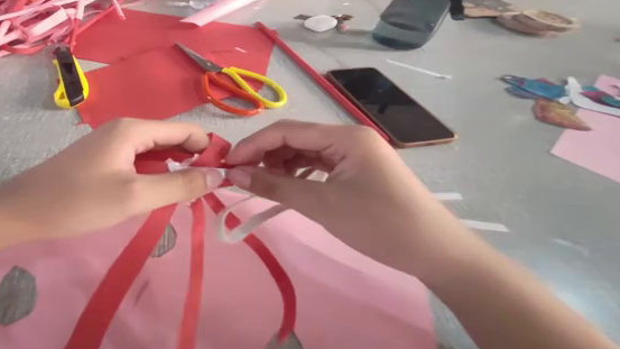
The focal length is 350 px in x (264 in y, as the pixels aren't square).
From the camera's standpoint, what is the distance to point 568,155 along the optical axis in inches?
20.12

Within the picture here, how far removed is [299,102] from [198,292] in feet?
0.98

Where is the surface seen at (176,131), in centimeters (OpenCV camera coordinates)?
(-8.0, -3.1, 21.5)

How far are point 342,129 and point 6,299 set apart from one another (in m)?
0.27

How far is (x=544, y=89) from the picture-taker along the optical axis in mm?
606

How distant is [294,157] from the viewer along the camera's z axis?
282 mm

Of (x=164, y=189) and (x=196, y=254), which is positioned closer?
(x=164, y=189)

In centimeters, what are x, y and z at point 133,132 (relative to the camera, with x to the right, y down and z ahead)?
(-10.1, -2.7, 19.6)

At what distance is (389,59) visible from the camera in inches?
22.58

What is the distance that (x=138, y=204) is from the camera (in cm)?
18.4

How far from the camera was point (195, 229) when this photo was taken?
8.95 inches

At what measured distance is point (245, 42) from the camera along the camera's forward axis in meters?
0.50

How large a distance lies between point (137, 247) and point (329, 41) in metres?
0.53

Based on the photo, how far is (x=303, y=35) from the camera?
0.57 m

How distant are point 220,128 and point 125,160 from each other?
20.5 centimetres

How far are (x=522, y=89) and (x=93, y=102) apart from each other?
22.99 inches

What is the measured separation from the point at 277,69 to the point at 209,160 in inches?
12.12

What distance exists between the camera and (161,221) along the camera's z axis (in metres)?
0.20

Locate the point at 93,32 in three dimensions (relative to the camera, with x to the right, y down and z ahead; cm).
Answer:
(-30.8, -26.4, 41.9)
